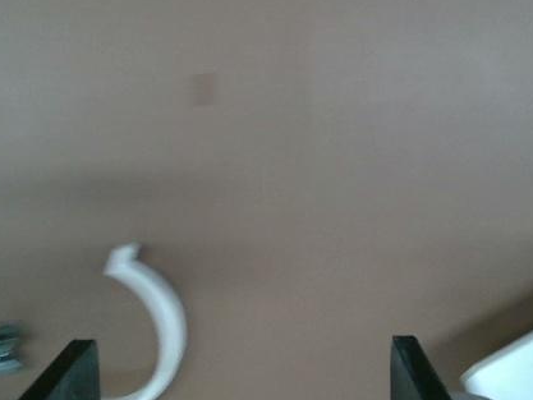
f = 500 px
1. tool tip to the white curved strip, distance please
Roughly is fine.
0.35m
